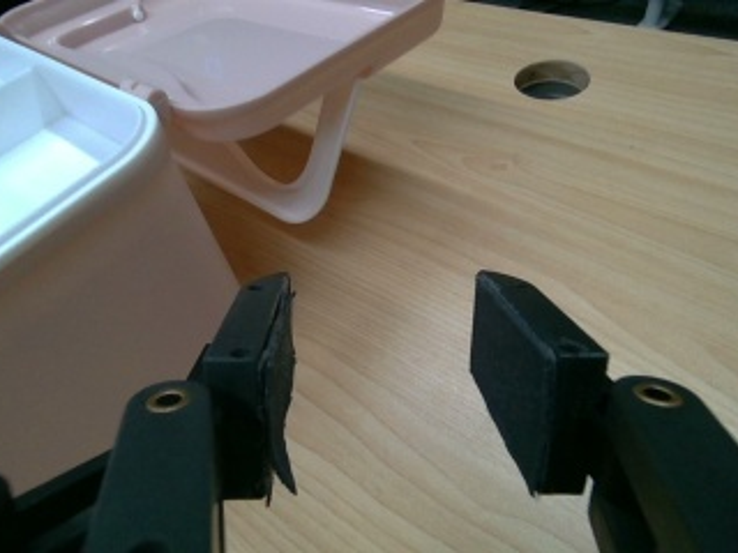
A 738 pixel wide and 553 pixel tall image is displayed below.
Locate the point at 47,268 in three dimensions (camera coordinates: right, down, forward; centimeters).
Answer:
(-9.6, -0.2, 14.4)

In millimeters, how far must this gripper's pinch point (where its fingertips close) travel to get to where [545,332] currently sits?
42

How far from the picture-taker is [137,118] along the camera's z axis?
17.0cm

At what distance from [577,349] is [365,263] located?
21.0cm

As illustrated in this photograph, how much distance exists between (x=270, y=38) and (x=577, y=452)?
27.5 centimetres

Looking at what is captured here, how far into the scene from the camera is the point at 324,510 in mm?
204

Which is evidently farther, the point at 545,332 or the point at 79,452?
the point at 79,452

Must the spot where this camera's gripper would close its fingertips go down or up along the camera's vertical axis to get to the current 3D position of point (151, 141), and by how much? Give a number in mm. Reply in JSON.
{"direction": "up", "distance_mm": 49}

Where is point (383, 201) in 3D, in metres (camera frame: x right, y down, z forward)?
(0.009, -0.046, 0.309)

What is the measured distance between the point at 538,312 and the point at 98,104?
7.27 inches

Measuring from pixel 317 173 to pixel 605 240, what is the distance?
154 mm

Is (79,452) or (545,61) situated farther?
(545,61)

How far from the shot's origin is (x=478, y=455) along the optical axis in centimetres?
21.0

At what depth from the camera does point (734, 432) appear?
203 millimetres

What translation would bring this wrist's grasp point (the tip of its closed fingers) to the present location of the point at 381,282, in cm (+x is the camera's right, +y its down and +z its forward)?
(0.4, -0.3, 15.9)

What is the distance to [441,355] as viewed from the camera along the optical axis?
24.0 cm

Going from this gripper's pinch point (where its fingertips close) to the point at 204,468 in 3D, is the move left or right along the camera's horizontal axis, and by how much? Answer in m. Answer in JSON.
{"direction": "left", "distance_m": 0.021}

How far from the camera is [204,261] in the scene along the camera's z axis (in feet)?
0.642

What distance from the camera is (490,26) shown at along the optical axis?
16.49 inches

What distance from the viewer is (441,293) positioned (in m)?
0.261

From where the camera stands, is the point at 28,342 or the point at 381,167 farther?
the point at 381,167

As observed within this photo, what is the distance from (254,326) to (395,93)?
1.097 ft

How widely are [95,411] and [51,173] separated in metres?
0.098

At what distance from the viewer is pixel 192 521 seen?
48 mm

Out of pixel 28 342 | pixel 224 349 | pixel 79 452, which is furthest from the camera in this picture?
pixel 79 452

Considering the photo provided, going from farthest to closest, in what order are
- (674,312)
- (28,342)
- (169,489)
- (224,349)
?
1. (674,312)
2. (28,342)
3. (224,349)
4. (169,489)

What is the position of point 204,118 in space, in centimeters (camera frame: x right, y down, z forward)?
(-6.2, -6.0, 18.6)
